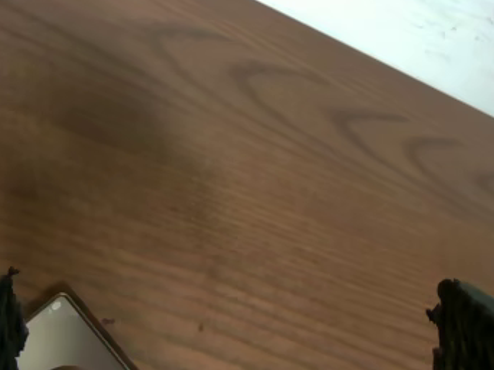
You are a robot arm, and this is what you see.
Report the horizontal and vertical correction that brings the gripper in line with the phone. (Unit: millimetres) left 94, down 161
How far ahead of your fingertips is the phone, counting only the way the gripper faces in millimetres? 110
